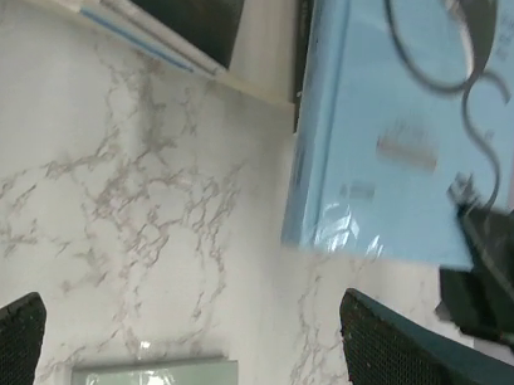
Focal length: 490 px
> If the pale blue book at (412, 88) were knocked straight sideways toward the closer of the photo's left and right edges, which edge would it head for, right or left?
right
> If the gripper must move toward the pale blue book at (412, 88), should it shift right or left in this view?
right
